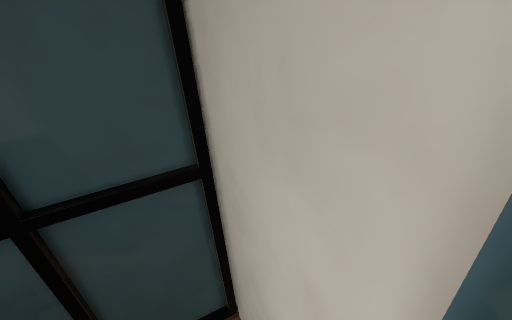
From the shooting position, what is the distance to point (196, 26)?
873 millimetres

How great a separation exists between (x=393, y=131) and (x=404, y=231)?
126 mm

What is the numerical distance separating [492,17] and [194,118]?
40.99 inches

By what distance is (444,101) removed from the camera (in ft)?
0.759

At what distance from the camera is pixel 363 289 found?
0.422 meters

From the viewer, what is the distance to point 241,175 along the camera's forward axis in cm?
87.7

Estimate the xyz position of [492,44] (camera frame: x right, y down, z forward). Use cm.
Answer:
(17.8, -8.7, 19.1)

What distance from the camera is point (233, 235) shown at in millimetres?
1300

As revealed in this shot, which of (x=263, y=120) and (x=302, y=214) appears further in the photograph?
(x=263, y=120)

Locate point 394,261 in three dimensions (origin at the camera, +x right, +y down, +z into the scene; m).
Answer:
(0.187, 0.137, 0.342)

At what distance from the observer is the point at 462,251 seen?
0.255 meters

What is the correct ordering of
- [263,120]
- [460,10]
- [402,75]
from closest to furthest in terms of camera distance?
1. [460,10]
2. [402,75]
3. [263,120]

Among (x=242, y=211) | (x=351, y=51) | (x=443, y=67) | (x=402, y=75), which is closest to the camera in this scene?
(x=443, y=67)

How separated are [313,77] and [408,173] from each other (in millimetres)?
194

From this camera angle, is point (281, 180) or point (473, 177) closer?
point (473, 177)

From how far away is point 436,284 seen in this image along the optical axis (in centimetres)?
29.2

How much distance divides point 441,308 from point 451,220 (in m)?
0.120

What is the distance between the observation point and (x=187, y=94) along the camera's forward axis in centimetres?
106.6

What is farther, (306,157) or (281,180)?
(281,180)

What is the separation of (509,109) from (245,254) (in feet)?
3.642

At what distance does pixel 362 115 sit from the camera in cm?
32.2

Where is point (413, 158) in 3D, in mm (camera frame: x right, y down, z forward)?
(171, -2, 275)

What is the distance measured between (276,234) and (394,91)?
54.2 centimetres
